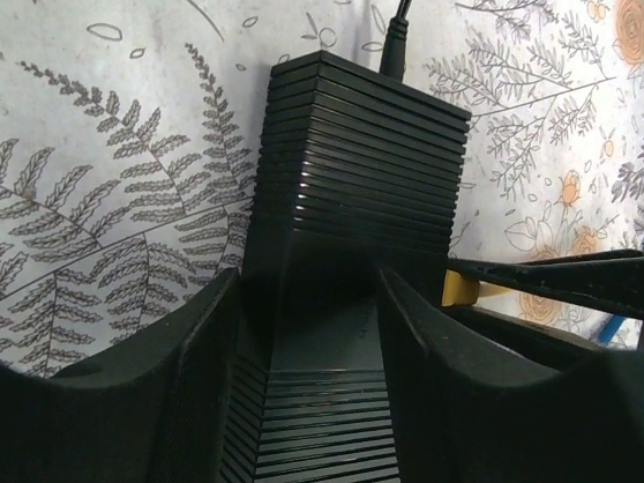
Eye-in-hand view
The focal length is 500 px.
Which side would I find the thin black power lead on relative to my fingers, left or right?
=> Hmm, right.
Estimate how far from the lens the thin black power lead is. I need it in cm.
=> About 17.0 cm from the camera.
